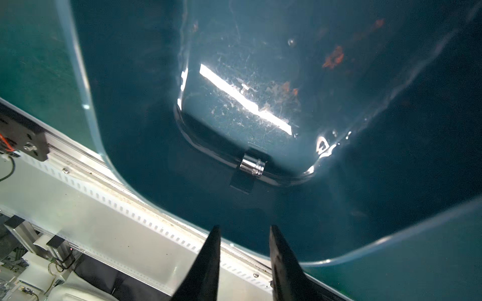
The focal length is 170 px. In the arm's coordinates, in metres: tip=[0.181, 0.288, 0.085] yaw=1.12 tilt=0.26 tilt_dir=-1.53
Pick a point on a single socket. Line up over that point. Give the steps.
Single socket: pixel (252, 167)
Spot straight below the gripper: (258, 164)
Error right in the image ~ -0.005 m
Error up in the image ~ -0.003 m
Image right, in the arm's axes = (cos(yaw), sin(yaw)) = (cos(1.12), sin(1.12)) = (0.436, 0.900)
Image up, in the arm's axes = (-sin(yaw), cos(yaw)) = (-0.900, 0.436)
Move = error right * image right + error up * image up = -0.005 * (0.436, 0.900) + (-0.003) * (-0.900, 0.436) = (0.001, -0.006) m
Goal = tip + move = (0.181, 0.288) + (0.001, -0.006) = (0.182, 0.282) m
Distance to move = sqrt(0.001**2 + (-0.006)**2) = 0.006 m
Lined up before moving (within 0.02 m)? 0.006 < 0.02, so yes
